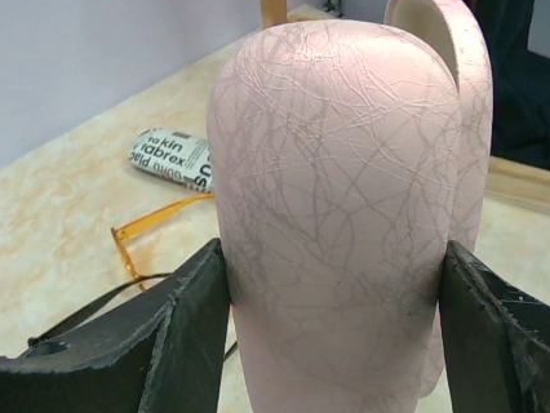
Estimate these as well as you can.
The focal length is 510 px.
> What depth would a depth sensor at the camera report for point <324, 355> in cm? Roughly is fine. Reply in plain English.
About 13 cm.
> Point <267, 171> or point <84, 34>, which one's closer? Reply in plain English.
The closer one is point <267, 171>.
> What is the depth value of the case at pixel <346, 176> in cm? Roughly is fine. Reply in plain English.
That's 11 cm.
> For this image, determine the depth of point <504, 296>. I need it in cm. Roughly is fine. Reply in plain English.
10 cm.
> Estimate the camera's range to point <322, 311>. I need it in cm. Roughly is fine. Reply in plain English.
Roughly 13 cm from the viewpoint.
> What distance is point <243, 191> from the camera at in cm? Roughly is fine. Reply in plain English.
Somewhere near 12 cm.
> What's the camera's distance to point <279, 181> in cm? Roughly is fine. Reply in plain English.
It's 11 cm away.
